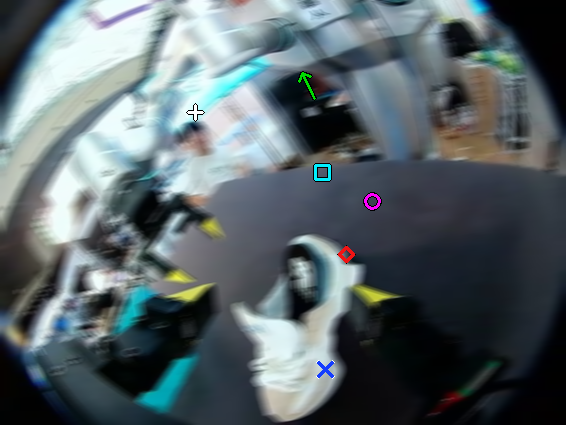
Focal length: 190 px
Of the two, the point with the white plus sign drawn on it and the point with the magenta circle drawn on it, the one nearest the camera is the point with the magenta circle drawn on it.
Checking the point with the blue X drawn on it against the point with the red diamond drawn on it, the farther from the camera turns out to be the point with the red diamond drawn on it.
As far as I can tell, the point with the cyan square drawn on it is 530 millimetres from the camera.
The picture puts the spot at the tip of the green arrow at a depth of 1696 millimetres.
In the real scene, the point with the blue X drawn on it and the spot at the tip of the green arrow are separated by 2410 millimetres, point to point.
